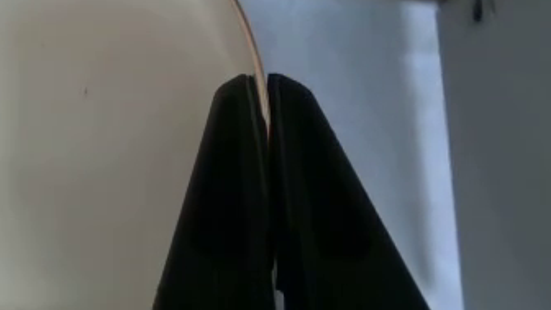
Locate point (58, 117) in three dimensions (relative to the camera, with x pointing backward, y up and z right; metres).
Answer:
(-0.146, 0.010, -0.061)

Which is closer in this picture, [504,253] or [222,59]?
[222,59]

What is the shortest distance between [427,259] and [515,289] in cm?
26.2

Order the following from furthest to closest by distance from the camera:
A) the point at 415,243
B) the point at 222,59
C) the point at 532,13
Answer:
the point at 415,243 > the point at 532,13 > the point at 222,59

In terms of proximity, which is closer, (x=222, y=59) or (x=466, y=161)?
(x=222, y=59)

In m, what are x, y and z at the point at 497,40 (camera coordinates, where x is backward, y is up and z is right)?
(-0.442, 0.093, 0.177)

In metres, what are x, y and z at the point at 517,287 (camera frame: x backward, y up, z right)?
(-0.464, -0.106, 0.193)

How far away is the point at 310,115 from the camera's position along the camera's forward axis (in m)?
0.099

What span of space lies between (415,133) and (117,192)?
1.993 feet

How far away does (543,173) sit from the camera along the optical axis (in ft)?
1.315

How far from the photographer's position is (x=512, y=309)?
47.6 centimetres

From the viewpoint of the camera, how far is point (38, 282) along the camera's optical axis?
0.147m

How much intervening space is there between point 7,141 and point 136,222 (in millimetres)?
46

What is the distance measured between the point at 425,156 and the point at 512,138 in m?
0.274

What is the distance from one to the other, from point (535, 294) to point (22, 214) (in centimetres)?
40.2

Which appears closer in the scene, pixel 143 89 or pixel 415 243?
pixel 143 89

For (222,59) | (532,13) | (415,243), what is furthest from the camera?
(415,243)

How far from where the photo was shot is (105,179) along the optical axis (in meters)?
0.145

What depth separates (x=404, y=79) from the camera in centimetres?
70.4

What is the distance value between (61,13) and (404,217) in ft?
2.067

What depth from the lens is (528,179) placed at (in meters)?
0.423

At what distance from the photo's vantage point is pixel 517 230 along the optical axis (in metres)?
0.451

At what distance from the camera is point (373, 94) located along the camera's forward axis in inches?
27.76
